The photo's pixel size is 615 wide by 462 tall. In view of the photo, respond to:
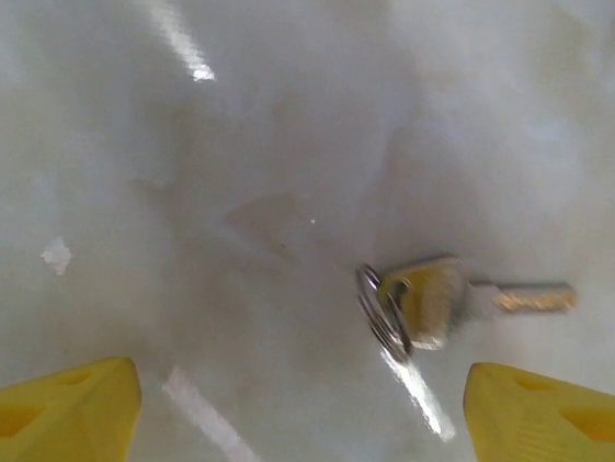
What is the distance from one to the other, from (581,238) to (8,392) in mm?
129

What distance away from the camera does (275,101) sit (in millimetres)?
91

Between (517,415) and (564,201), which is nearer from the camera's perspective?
(517,415)

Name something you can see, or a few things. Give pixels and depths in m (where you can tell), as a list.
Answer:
- metal ring [383, 313]
- small brass key [437, 300]: 0.104 m

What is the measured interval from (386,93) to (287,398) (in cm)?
7.7

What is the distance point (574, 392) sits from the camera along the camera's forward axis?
77 millimetres

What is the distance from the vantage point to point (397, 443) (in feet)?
0.381

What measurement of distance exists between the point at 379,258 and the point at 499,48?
0.054 m

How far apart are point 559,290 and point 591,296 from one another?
10 mm

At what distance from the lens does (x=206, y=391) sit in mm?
105

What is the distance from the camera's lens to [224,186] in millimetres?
94

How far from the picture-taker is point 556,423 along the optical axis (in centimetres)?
6.7

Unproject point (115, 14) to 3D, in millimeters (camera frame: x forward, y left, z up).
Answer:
(83, 38, 42)

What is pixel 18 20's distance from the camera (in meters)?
0.081

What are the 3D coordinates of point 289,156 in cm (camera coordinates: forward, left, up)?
(9.4, 0.4, 1.6)

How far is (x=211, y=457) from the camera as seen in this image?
0.109 meters

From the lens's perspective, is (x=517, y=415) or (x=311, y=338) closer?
(x=517, y=415)

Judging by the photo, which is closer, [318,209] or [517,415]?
[517,415]
